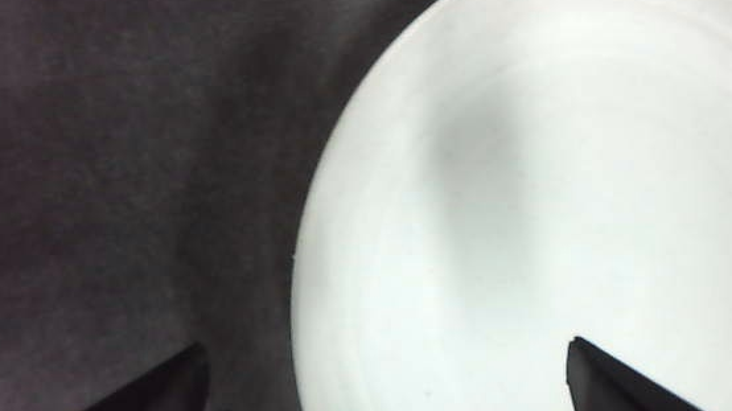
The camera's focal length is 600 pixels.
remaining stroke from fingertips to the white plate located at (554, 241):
6.9cm
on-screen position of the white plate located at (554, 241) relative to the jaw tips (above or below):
above
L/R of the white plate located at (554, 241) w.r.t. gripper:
right
